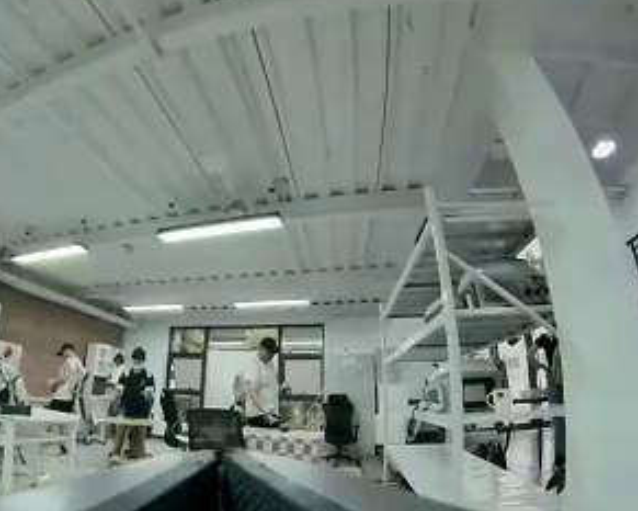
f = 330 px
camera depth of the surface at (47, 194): 250.7 centimeters
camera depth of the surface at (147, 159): 238.3 centimeters
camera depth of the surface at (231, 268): 459.7 centimeters
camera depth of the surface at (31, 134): 185.0 centimeters
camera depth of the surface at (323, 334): 553.2 centimeters
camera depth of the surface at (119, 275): 453.3 centimeters
